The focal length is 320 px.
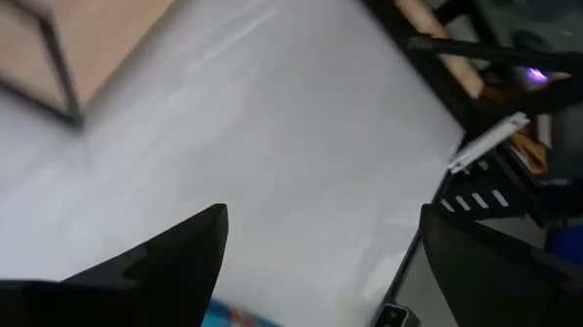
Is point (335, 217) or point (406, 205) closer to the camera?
point (335, 217)

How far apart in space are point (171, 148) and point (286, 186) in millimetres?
149

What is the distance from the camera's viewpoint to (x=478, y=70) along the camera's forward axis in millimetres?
731

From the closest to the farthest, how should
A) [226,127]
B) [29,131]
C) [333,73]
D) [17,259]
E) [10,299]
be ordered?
1. [10,299]
2. [17,259]
3. [29,131]
4. [226,127]
5. [333,73]

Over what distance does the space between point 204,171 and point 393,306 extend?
29.7 cm

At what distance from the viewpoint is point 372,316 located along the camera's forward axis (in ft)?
1.405

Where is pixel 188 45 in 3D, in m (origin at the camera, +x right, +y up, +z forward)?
(-0.129, 0.148, 0.396)

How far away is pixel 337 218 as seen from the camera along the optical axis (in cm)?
44.2

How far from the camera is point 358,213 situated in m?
0.461

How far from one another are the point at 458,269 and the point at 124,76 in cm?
37.4

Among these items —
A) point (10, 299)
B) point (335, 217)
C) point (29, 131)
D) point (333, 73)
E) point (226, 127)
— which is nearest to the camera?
point (10, 299)

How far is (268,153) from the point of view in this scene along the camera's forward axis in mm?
415

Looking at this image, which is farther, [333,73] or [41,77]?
[333,73]

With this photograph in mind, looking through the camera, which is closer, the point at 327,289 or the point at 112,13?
the point at 112,13

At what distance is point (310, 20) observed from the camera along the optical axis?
0.511 metres

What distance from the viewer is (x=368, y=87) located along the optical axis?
1.763ft

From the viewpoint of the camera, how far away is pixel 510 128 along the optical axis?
0.558 metres

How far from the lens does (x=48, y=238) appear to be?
11.23 inches

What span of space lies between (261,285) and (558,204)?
648 mm

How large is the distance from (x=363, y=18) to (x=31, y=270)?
59.0 centimetres

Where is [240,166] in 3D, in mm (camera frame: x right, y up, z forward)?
(-63, -4, 392)

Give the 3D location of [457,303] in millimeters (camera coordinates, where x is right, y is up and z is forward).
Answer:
(45, -38, 86)

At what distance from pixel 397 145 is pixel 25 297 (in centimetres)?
54.5
